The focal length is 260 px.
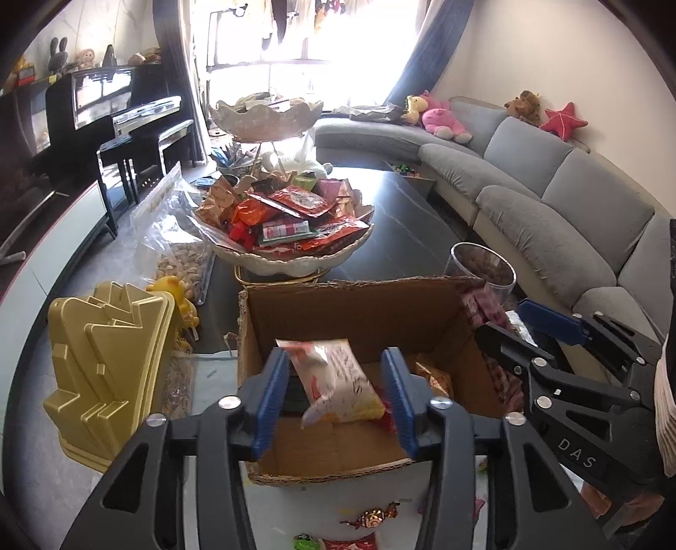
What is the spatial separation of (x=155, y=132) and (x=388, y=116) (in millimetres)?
1737

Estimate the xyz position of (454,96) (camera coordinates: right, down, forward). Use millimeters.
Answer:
(1243, -1984, 1940)

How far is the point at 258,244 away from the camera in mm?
365

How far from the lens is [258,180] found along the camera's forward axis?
1.500ft

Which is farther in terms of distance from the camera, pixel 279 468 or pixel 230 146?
pixel 230 146

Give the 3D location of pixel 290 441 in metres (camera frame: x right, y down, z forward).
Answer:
(-0.048, 0.166, 0.244)

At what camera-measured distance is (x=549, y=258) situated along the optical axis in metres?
0.697

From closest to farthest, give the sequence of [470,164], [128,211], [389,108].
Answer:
[470,164] < [128,211] < [389,108]

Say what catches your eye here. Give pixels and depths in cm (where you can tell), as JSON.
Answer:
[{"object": "open cardboard box", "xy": [350, 305], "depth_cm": 23.1}, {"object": "gold-lidded candy jar", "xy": [110, 363]}]

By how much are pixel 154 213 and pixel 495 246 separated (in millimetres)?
1247

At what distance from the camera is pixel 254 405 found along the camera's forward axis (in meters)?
0.076

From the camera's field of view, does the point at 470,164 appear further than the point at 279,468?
Yes

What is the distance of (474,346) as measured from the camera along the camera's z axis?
25.3cm

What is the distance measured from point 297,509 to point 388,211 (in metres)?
0.650

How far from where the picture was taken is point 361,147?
1.544m

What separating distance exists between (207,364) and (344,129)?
1642 millimetres

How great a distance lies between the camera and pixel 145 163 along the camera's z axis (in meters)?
1.297

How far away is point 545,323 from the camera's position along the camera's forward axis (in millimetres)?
129
